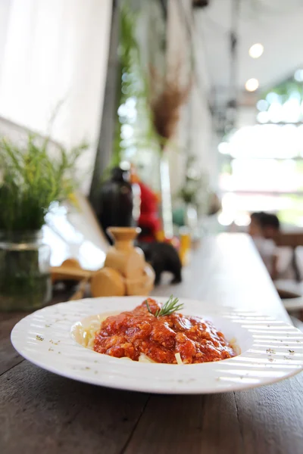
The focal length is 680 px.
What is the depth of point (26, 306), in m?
1.243
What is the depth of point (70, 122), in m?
1.733
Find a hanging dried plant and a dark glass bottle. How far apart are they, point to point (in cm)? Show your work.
Hanging dried plant: pixel (167, 101), depth ≈ 236.3 cm
Dark glass bottle: pixel (117, 201), depth ≈ 177.0 cm
Difference across the image ≈ 39.4 cm
Depth difference = 236.3 − 177.0 = 59.3 cm
Straight-line distance = √(difference across the image² + depth difference²) = √(39.4² + 59.3²) = 71.2 cm
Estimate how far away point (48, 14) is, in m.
1.582
